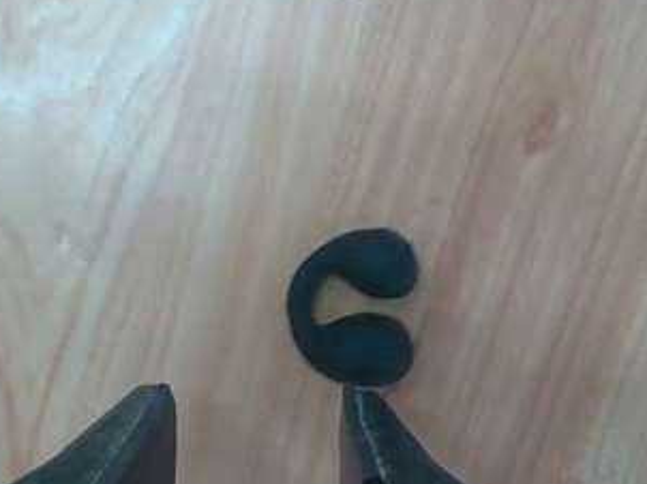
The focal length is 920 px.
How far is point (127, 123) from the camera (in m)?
0.159
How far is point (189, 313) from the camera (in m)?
0.167
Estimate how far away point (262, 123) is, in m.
0.157
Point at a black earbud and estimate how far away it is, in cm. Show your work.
Position in the image: (358, 345)
Edges: (346, 383), (357, 231)
Size in the image = sqrt((357 - 346)**2 + (383 - 231)**2) = 152 px
Actual size ~ 2.7 cm
Depth = focal length * actual size / size in the image = 920 * 2.7 / 152 = 16.3 cm
